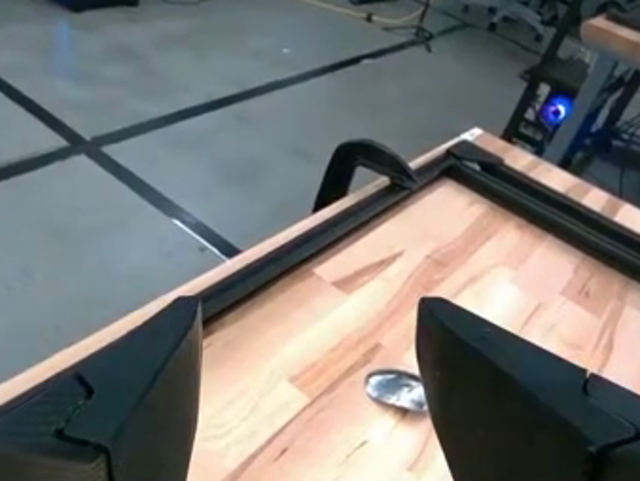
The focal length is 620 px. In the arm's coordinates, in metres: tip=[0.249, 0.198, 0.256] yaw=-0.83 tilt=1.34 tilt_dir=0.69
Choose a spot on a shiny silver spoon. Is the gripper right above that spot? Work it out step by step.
Shiny silver spoon: at (392, 385)
Where the gripper would land: below the image
Gap right in the image ≈ 0.151 m
Gap up in the image ≈ 0.233 m
Image right, in the arm's axes = (cos(yaw), sin(yaw)) = (cos(-0.83), sin(-0.83)) = (0.675, -0.738)
Image up, in the arm's axes = (-sin(yaw), cos(yaw)) = (0.738, 0.675)
Move = gap right · image right + gap up · image up = 0.151 · (0.675, -0.738) + 0.233 · (0.738, 0.675) = (0.274, 0.046) m
New position = tip + move = (0.249, 0.198) + (0.274, 0.046) = (0.523, 0.244) m
Length of the move = √(0.274² + 0.046²) = 0.278 m
Lined up (within 0.02 m)? 0.278 ≥ 0.02, so no
